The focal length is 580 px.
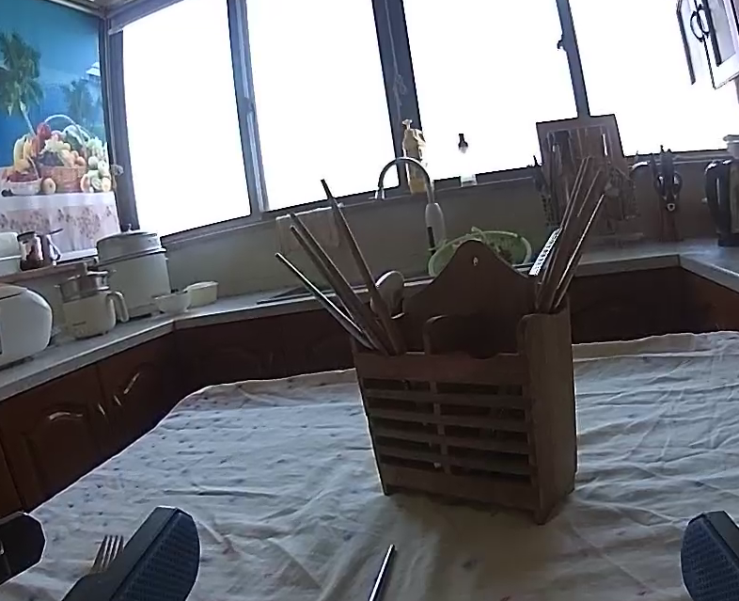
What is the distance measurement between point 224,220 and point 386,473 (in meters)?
2.09

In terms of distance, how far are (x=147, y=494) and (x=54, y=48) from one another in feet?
7.68

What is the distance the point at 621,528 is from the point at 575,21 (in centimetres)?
210.6

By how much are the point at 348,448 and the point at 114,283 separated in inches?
62.84

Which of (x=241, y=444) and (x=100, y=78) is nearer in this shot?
(x=241, y=444)

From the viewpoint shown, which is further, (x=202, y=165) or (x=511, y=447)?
(x=202, y=165)

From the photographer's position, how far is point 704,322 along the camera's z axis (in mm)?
1082

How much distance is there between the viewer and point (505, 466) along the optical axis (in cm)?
36.4

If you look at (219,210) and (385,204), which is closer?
(385,204)

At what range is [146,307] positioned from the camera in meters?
1.90

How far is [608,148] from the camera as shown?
165.9 cm

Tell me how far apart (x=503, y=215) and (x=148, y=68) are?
1791 millimetres

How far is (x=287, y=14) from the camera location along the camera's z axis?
2.25m

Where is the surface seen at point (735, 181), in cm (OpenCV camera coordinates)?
(91.8, -32.2, 124.1)

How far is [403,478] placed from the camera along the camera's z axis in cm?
42.9

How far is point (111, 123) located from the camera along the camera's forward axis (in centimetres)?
244.8

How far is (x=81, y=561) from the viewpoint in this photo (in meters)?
0.39

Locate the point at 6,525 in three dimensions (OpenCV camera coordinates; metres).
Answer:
(-0.124, 0.071, 0.155)

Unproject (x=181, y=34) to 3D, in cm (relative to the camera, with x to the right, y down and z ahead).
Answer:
(-88.4, -122.3, 237.1)

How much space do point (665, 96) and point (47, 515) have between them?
86.39 inches

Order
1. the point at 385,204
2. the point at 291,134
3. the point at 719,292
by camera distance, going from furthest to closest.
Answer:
the point at 291,134 → the point at 385,204 → the point at 719,292

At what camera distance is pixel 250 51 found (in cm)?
231.2

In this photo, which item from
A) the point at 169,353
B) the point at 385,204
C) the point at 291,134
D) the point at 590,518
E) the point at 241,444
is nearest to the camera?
the point at 590,518
